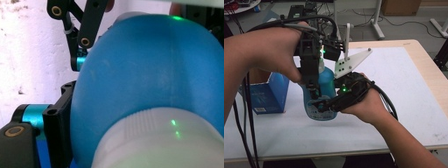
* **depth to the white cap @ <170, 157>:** 5.1 cm
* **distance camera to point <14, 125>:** 8.7 cm
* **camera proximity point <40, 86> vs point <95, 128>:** point <95, 128>
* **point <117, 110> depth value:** 7.8 cm
